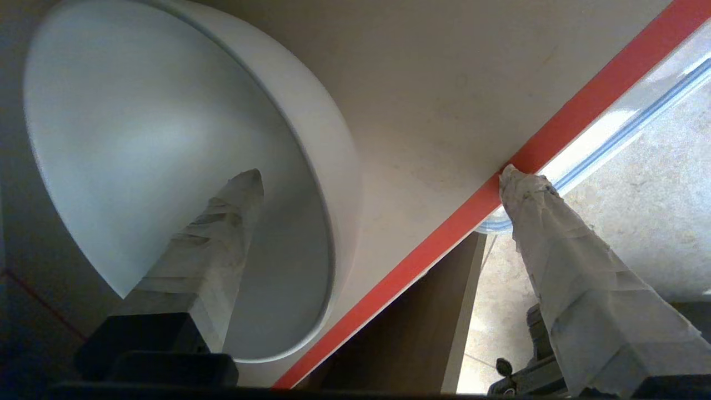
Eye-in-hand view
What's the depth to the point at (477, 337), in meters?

Maybe 0.784 meters.

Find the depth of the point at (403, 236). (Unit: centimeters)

Approximately 15.2 centimeters.

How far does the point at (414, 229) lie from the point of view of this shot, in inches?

Its depth is about 5.9 inches.

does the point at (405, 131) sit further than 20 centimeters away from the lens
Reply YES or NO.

NO

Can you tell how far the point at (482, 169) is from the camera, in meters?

0.127 meters or so.

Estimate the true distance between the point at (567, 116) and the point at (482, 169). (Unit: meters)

Just about 0.031 meters.

